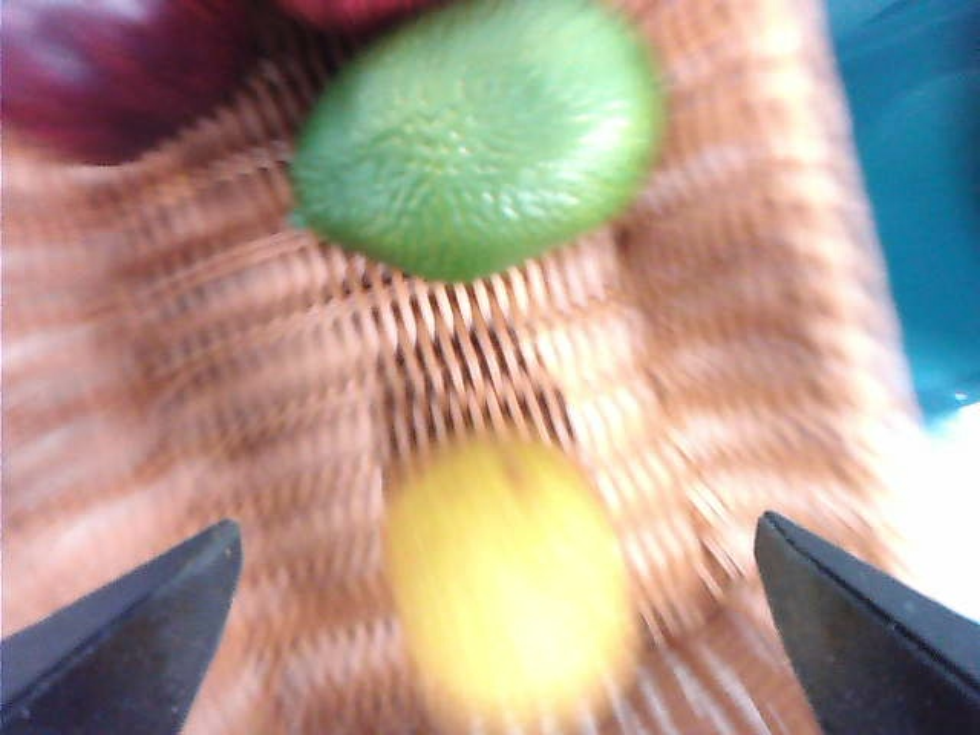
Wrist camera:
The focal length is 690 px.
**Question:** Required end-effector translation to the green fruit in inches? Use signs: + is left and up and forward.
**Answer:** (0.2, 2.6, 1.8)

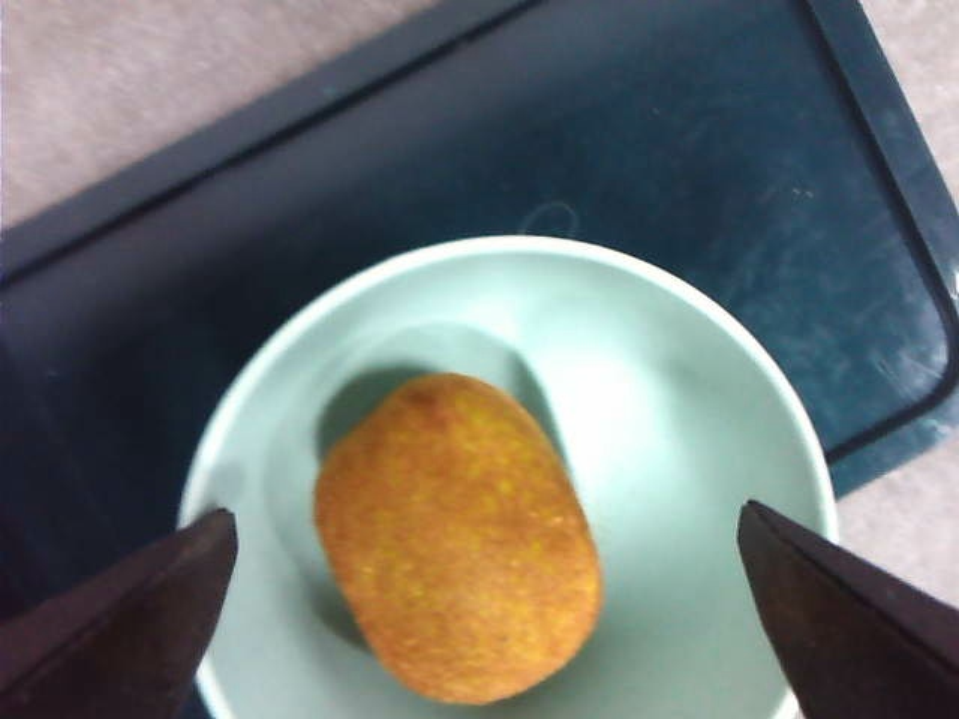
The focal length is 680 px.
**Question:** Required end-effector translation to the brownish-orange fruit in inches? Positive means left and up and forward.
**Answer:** (0.3, -0.5, 0.5)

